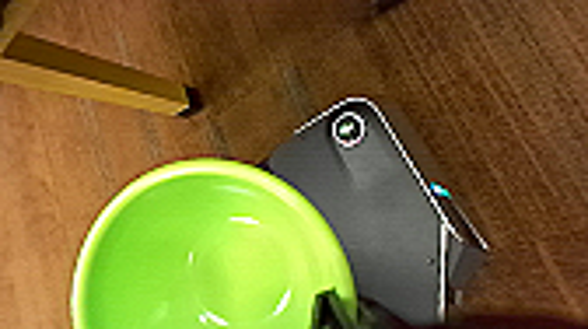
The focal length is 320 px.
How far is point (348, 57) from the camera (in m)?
0.813
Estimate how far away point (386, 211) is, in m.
0.467
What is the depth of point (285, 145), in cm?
58.8
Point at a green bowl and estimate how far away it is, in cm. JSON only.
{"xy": [211, 253], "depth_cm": 16.4}
